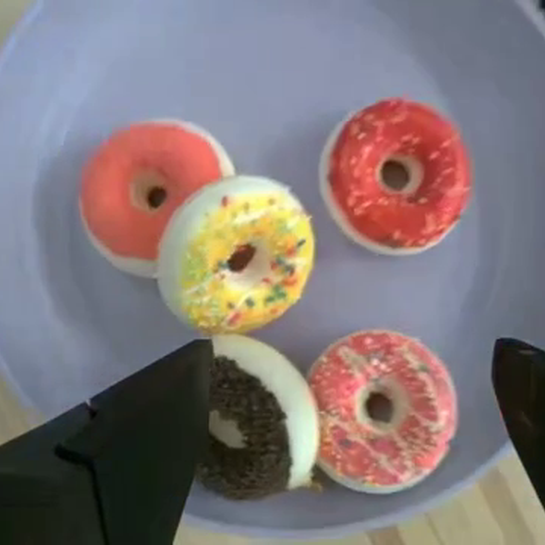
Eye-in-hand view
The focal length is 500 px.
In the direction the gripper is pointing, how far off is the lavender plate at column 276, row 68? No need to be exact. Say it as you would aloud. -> Nine centimetres
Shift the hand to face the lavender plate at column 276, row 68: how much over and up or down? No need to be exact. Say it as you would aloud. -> Left two centimetres, up six centimetres
